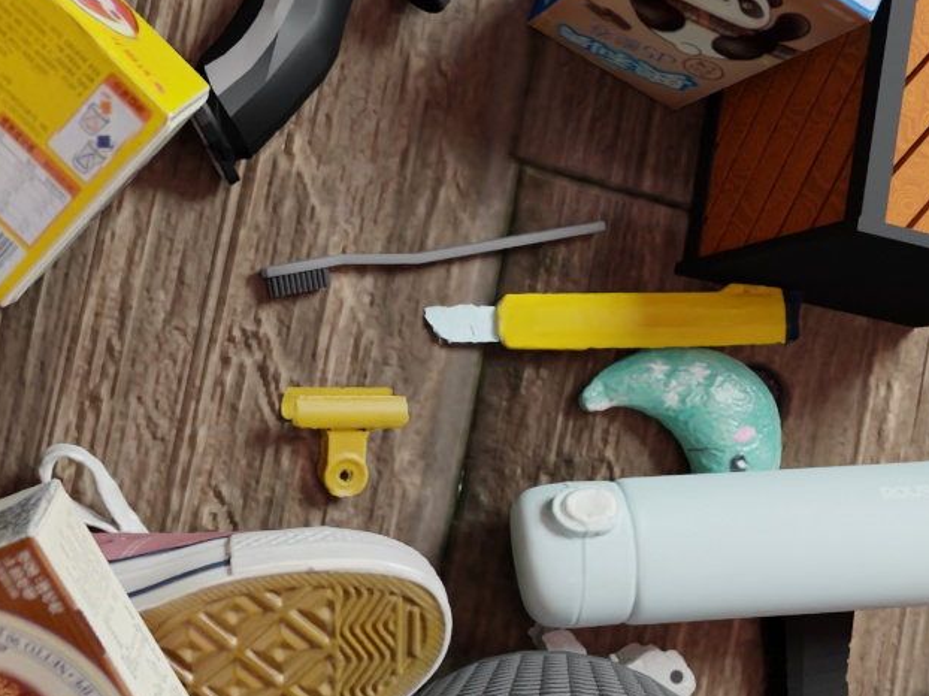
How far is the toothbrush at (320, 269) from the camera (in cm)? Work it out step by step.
Opposite edges: (263, 285), (606, 226)
Real size across the line of sight ≈ 15.8 cm
Apparent size = √((606 - 263)² + (285 - 226)²) = 348 px
Focal length ≈ 1370 px
Depth = focal length × real size / apparent size = 1370 × 15.8 / 348 = 62.2 cm
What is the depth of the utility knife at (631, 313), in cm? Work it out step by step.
Opposite edges: (428, 328), (795, 313)
Real size across the line of sight ≈ 17.0 cm
Apparent size = √((795 - 428)² + (328 - 313)²) = 367 px
Depth = focal length × real size / apparent size = 1370 × 17.0 / 367 = 63.5 cm
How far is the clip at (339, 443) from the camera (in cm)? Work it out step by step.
Opposite edges: (279, 413), (409, 413)
Real size across the line of sight ≈ 5.7 cm
Apparent size = 409 - 279 = 130 px
Depth = focal length × real size / apparent size = 1370 × 5.7 / 130 = 60.1 cm
